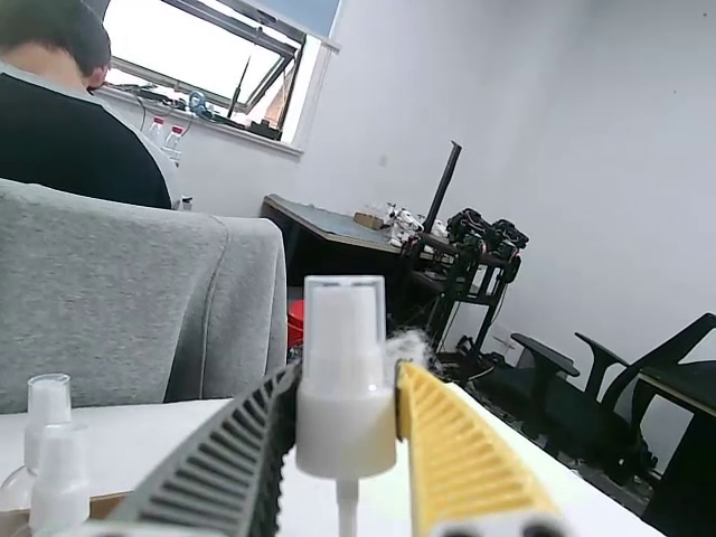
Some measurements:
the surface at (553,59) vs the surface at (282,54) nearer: the surface at (282,54)
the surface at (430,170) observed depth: 2.30 metres
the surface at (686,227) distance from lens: 1.77 metres
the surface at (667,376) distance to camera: 1.11 metres
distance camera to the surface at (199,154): 1.74 metres
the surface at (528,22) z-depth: 2.33 metres
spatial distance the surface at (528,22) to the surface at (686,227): 1.19 metres
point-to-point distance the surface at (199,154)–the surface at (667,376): 1.52 metres
